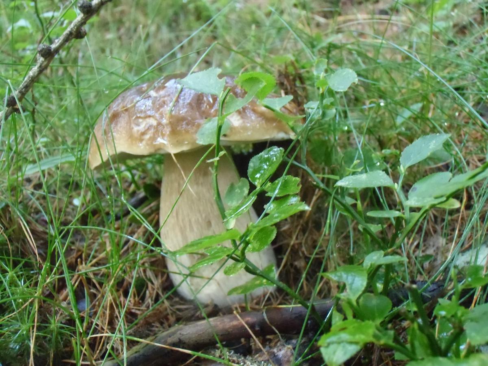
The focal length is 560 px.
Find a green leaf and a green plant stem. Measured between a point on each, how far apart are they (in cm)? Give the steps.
Green leaf: pixel (208, 242), depth ≈ 18.8 cm
Green plant stem: pixel (218, 152), depth ≈ 21.6 cm
Gap in the image plane ≈ 3.2 cm
Depth gap = 21.6 - 18.8 = 2.8 cm
Straight-line distance = √(gap in the image plane² + depth gap²) = √(3.2² + 2.8²) = 4.3 cm
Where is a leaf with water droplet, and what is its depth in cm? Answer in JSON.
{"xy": [366, 180], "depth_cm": 20.1}
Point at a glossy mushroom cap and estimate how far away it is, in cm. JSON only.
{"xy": [176, 124], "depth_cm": 26.4}
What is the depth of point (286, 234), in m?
0.330
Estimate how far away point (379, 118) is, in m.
0.351
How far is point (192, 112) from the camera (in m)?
0.267
